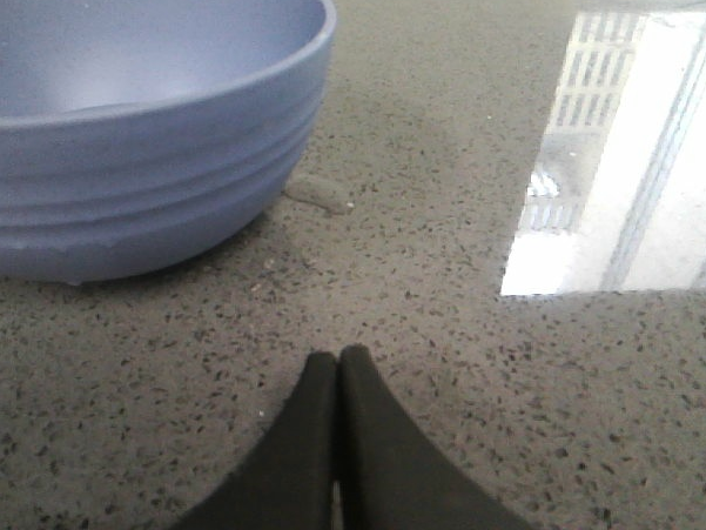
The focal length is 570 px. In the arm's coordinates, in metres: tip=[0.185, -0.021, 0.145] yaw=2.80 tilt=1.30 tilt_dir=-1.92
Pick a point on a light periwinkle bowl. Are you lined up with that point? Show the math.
Light periwinkle bowl: at (108, 153)
Spot straight below the gripper: (345, 478)
Offset right in the picture ≈ -0.047 m
Offset up in the picture ≈ 0.032 m
Picture right, in the arm's axes = (cos(yaw), sin(yaw)) = (cos(2.80), sin(2.80)) = (-0.942, 0.335)
Picture up, in the arm's axes = (-sin(yaw), cos(yaw)) = (-0.335, -0.942)
Move = offset right * picture right + offset up * picture up = -0.047 * (-0.942, 0.335) + 0.032 * (-0.335, -0.942) = (0.034, -0.046) m
Target = tip + move = (0.185, -0.021) + (0.034, -0.046) = (0.219, -0.067) m
Distance to move = sqrt(0.034^2 + (-0.046)^2) = 0.057 m
Lined up (within 0.02 m)? 0.057 >= 0.02, so no
